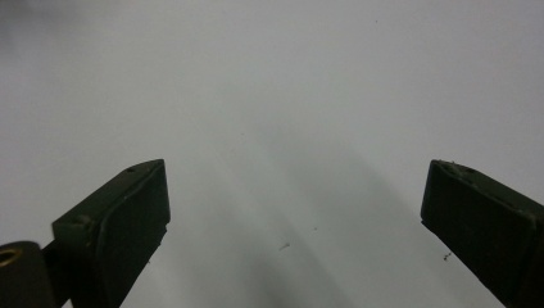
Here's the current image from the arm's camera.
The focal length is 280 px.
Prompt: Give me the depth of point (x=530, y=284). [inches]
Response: approx. 2.4 inches

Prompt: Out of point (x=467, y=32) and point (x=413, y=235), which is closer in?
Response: point (x=413, y=235)

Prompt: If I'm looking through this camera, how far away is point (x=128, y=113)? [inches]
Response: approx. 7.4 inches

